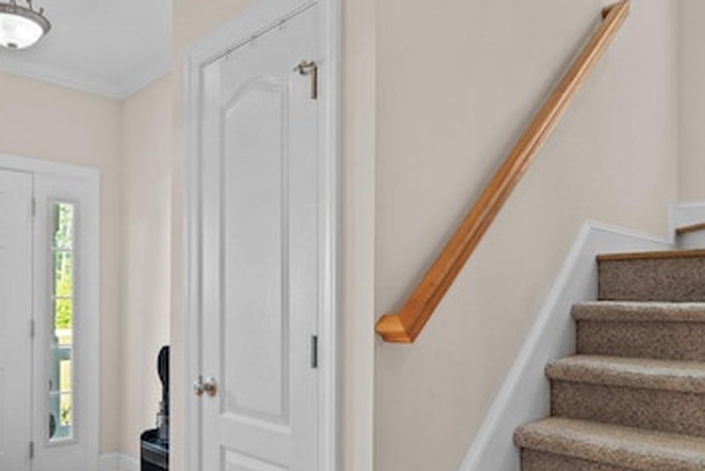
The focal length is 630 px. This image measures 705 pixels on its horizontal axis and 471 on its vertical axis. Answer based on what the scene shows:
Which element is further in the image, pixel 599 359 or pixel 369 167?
pixel 599 359

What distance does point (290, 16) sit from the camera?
6.23 feet

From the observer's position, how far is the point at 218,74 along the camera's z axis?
2164mm

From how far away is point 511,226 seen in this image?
2.07 metres

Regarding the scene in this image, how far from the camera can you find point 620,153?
277 cm

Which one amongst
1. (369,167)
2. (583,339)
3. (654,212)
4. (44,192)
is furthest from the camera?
(44,192)

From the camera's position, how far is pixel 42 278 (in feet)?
12.7

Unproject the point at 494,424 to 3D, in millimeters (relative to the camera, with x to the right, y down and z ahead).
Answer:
(431, 582, 1900)

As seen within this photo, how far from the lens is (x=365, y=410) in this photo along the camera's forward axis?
1572mm

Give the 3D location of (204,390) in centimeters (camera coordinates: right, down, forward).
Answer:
(-50, 53, 207)

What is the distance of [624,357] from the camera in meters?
2.25

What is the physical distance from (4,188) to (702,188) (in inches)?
152

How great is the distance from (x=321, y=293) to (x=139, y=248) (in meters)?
2.76

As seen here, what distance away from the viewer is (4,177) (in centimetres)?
376

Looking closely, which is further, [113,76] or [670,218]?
[113,76]

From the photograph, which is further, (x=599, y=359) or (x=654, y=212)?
(x=654, y=212)

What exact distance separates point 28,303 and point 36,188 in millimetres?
723

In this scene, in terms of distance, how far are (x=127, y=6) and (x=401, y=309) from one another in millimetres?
2535

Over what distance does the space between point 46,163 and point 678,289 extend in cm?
358

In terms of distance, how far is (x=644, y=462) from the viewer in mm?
1701

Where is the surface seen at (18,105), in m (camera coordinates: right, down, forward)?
(-2.08, -0.80, 3.90)

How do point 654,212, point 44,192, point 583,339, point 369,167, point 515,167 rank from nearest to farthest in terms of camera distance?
point 369,167 < point 515,167 < point 583,339 < point 654,212 < point 44,192

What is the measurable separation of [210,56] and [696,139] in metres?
2.45
